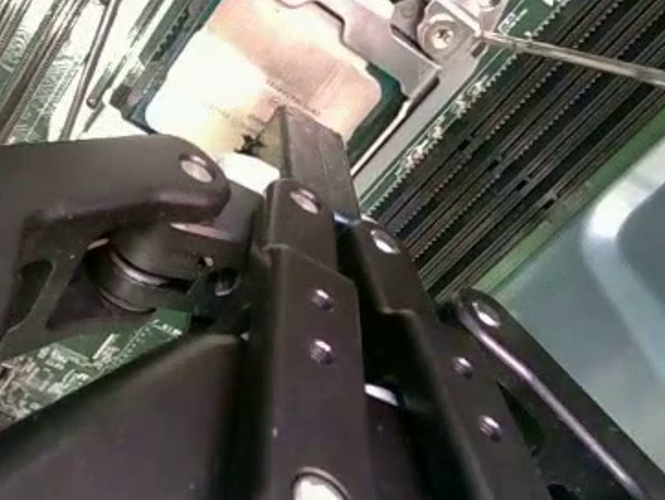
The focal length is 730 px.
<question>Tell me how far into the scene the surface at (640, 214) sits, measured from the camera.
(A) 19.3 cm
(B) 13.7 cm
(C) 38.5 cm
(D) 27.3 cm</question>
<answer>A</answer>
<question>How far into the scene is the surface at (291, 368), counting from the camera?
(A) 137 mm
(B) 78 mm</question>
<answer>B</answer>
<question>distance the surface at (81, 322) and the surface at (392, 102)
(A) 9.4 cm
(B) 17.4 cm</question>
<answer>A</answer>
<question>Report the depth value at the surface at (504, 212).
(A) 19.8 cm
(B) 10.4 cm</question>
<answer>A</answer>
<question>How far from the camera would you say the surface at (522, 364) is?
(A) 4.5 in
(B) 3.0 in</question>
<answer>A</answer>
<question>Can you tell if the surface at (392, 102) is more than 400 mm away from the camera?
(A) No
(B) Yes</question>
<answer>A</answer>
